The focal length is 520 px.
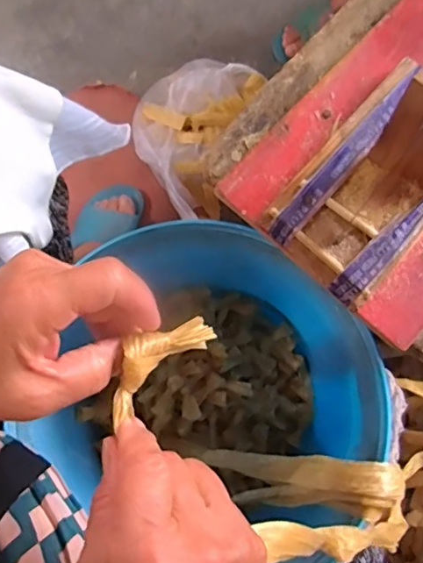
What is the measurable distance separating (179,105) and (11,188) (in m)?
0.40

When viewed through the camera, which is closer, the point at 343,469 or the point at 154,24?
the point at 343,469

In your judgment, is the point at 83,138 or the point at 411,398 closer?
the point at 83,138

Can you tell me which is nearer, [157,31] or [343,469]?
[343,469]

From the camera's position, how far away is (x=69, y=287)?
0.24m

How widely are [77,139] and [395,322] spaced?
37.0 centimetres

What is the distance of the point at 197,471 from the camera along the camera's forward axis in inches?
10.27

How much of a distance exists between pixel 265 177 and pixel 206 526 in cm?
22.5

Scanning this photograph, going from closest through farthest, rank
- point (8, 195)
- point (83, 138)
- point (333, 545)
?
point (333, 545) < point (8, 195) < point (83, 138)

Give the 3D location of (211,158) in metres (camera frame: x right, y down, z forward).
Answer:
(0.000, -0.090, 0.381)

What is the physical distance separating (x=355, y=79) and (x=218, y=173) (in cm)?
12.5

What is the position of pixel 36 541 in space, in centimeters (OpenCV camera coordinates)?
(-10.6, 15.7, 32.7)

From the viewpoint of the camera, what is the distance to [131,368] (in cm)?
27.1

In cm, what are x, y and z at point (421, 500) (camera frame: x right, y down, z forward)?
(26.3, 27.4, 66.2)

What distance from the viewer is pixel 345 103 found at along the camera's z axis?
0.38 metres

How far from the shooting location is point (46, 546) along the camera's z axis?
32.9cm

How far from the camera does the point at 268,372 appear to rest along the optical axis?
66.3cm

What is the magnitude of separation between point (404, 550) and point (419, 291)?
19.52 inches

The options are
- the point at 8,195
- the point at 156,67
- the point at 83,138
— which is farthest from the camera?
the point at 156,67

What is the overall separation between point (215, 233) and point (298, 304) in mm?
203

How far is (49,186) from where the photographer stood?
19.91 inches

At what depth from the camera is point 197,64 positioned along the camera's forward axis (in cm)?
80.2

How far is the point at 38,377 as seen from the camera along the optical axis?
0.819 feet
